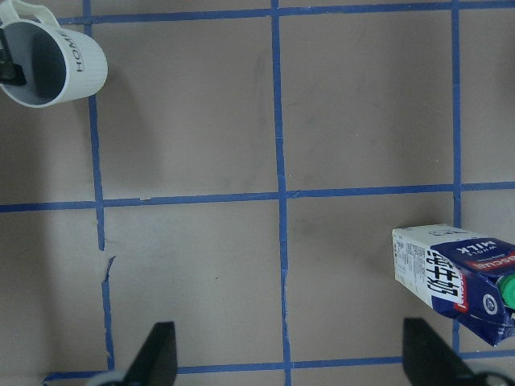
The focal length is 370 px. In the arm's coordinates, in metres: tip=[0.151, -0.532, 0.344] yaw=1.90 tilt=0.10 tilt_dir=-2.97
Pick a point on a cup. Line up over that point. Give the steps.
Cup: pixel (51, 58)
Spot straight below the gripper: (265, 232)
Gap right in the picture ~ -0.245 m
Gap up in the picture ~ 0.216 m
Picture right, in the arm's axes = (cos(yaw), sin(yaw)) = (cos(1.90), sin(1.90)) = (-0.323, 0.946)
Picture up, in the arm's axes = (-sin(yaw), cos(yaw)) = (-0.946, -0.323)
Move = gap right * picture right + gap up * picture up = -0.245 * (-0.323, 0.946) + 0.216 * (-0.946, -0.323) = (-0.125, -0.302) m
Goal = tip + move = (0.151, -0.532) + (-0.125, -0.302) = (0.026, -0.834) m
Length of the move = sqrt((-0.125)**2 + (-0.302)**2) = 0.327 m
Lined up to begin with (within 0.02 m)? 0.327 >= 0.02, so no
